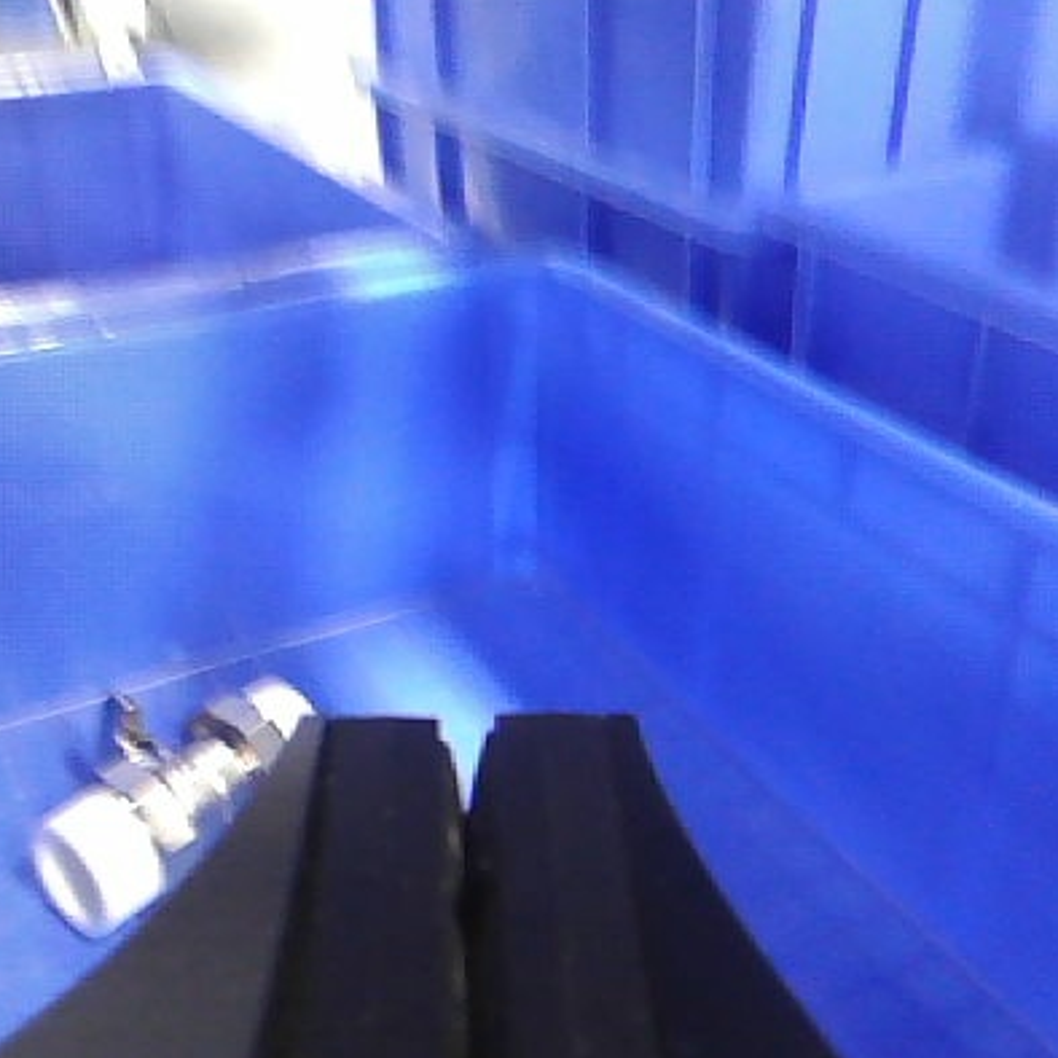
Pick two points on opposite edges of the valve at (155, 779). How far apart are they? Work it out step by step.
Actual size ~ 9.1 cm
Edges: (51, 903), (227, 696)
Size in the image = sqrt((227 - 51)**2 + (903 - 696)**2) = 272 px
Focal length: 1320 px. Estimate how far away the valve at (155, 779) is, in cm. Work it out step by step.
Distance = focal length * actual size / size in the image = 1320 * 9.1 / 272 = 44.2 cm
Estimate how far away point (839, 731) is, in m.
0.448
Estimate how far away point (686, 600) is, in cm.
52.2
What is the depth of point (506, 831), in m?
0.095
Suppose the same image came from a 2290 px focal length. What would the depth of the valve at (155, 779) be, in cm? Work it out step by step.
Distance = focal length * actual size / size in the image = 2290 * 9.1 / 272 = 76.6 cm
